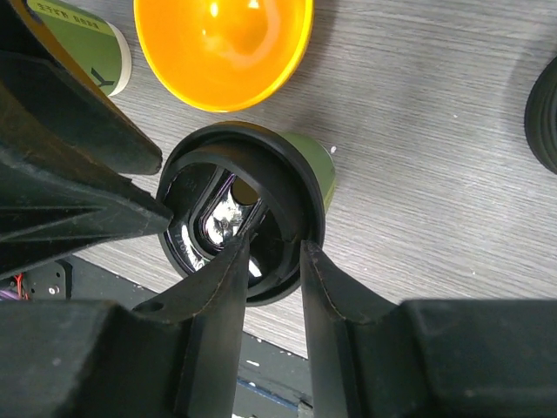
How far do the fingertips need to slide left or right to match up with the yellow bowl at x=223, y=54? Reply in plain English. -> That's 3.6 centimetres to the left.
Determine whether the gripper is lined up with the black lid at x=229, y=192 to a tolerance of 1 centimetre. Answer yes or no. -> no
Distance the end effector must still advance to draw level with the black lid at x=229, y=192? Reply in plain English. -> Still 2.2 centimetres.
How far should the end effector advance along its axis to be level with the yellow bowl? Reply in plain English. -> Approximately 14.6 centimetres.
